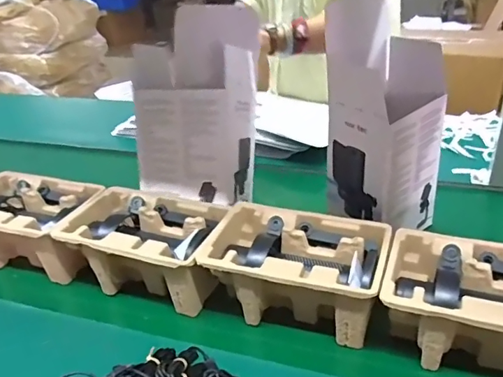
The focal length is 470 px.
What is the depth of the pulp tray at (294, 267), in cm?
63.6
